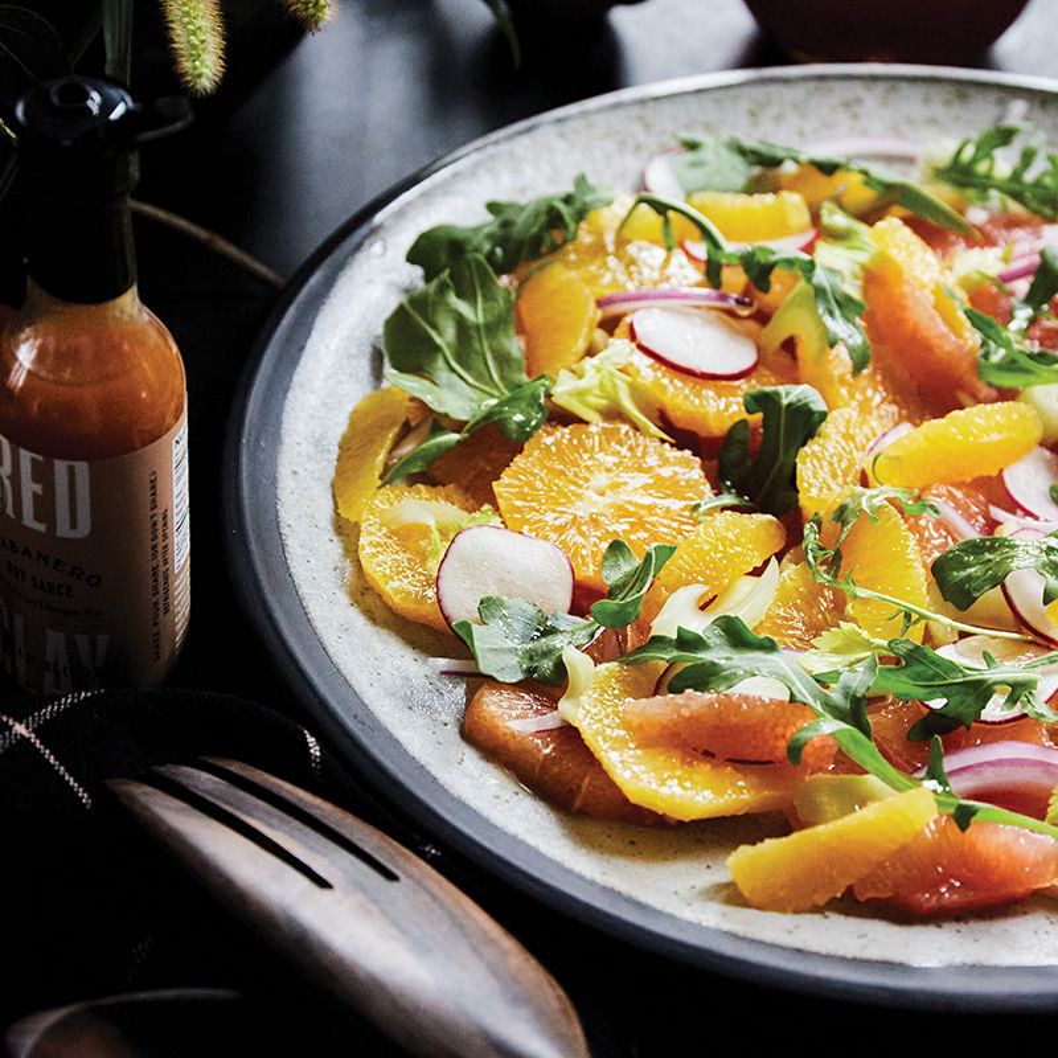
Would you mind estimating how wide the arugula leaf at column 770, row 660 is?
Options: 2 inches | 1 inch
1 inch
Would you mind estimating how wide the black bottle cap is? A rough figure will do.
1 inch.
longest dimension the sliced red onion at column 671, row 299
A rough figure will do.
2 inches.
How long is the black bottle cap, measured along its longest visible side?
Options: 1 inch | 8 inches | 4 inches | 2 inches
2 inches
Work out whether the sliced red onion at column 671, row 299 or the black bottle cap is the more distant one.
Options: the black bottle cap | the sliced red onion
the sliced red onion
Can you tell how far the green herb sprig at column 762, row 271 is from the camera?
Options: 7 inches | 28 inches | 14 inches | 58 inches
28 inches
